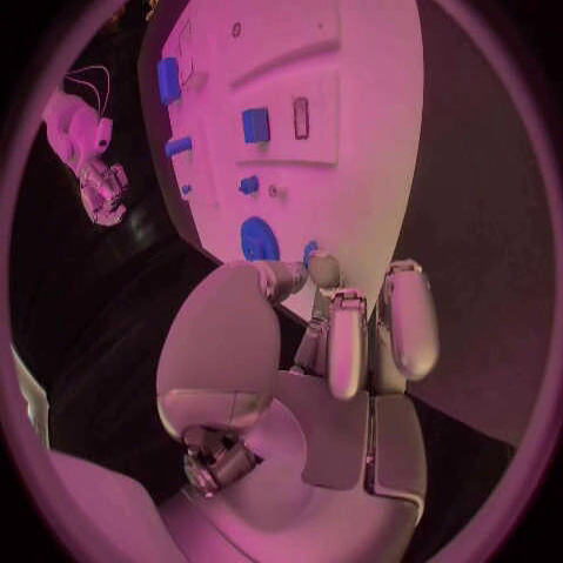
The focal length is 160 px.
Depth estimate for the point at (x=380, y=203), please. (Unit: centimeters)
9.8
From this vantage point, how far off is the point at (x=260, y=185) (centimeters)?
16.2
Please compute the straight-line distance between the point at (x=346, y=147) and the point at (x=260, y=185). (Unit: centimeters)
9.9
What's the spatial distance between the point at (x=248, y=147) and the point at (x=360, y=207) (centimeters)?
11.6
